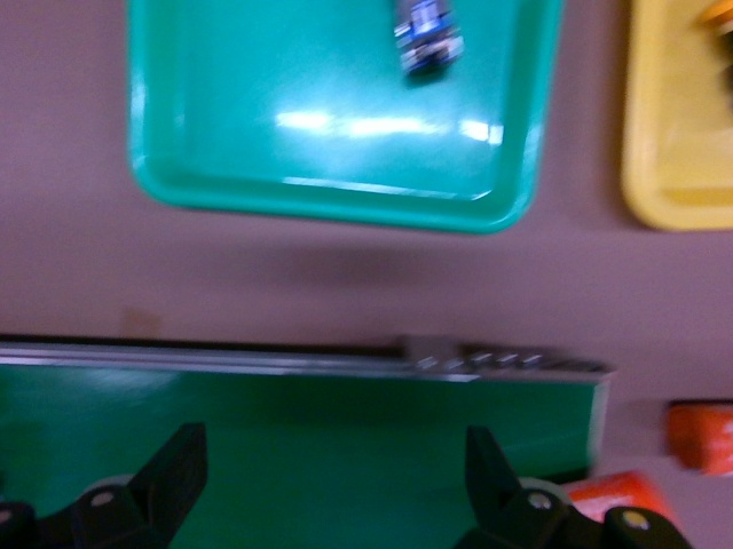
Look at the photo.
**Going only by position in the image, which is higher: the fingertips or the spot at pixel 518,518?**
The fingertips are higher in the image.

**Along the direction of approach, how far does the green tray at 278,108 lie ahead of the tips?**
5.7 in forward.

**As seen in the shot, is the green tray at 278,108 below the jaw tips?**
No.

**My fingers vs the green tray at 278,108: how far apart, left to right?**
That's 1.9 in left.

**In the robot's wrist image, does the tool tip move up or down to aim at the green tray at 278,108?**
Up, toward the green tray at 278,108.

